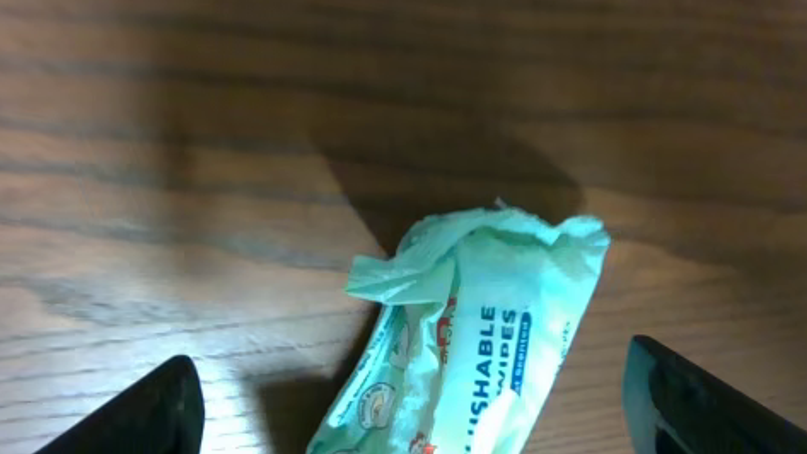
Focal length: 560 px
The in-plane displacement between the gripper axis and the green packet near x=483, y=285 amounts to two centimetres right and zero centimetres up.
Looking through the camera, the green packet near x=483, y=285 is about twelve centimetres away.
